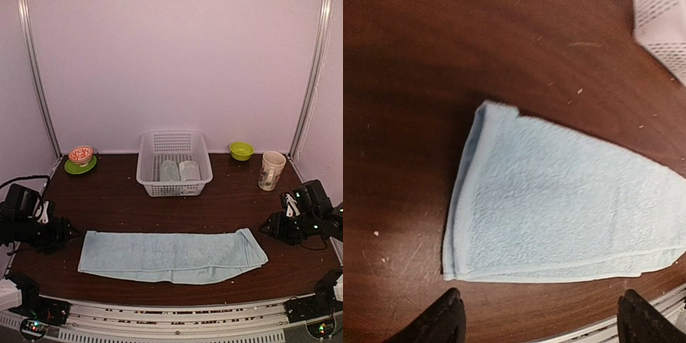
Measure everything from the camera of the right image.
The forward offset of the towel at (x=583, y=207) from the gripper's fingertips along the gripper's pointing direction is 157 mm.
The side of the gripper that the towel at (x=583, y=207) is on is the right.
